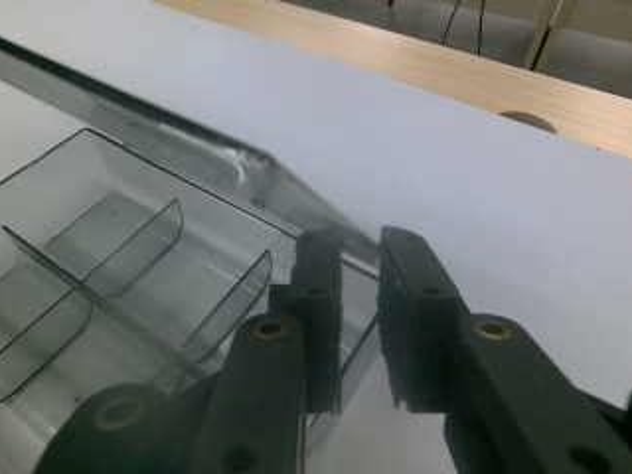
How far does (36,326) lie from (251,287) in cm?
10.4

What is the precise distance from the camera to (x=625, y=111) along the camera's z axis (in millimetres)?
326

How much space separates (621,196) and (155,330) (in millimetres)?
262

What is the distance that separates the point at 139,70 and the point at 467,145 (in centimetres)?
25.5

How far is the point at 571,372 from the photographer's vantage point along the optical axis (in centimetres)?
18.2

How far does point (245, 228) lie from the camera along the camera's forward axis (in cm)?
23.1

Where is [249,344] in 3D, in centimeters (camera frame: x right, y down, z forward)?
(-1.0, 1.6, 6.5)

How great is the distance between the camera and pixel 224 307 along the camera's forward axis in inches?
7.07

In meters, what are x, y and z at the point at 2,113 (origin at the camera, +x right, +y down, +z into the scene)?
(-0.224, -0.088, 0.306)

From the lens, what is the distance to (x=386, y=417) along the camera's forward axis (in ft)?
0.566

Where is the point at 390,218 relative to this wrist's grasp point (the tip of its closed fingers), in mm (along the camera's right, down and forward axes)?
(32, -17, 127)

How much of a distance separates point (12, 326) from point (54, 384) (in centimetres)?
4.1

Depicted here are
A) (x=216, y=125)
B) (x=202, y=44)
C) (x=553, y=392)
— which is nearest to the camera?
(x=553, y=392)

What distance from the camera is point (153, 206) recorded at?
24.5 centimetres

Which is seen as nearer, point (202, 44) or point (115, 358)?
point (115, 358)

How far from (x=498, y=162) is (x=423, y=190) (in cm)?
5.5

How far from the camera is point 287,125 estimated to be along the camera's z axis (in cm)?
29.0

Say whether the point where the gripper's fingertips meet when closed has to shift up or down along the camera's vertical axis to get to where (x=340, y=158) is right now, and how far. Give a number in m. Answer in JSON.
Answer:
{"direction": "up", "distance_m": 0.055}

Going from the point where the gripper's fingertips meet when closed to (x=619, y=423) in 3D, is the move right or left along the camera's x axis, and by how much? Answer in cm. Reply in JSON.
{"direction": "right", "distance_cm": 3.0}

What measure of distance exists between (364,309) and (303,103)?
0.170m

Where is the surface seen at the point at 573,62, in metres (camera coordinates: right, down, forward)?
(0.852, -0.578, 1.400)

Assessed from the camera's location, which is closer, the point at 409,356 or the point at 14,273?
the point at 409,356

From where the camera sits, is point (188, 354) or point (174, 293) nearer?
point (188, 354)

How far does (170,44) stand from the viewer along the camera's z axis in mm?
360

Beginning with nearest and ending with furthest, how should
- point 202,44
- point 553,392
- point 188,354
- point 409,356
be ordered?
point 553,392
point 409,356
point 188,354
point 202,44

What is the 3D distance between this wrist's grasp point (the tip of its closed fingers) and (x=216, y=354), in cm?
10.2

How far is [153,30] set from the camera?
14.73 inches
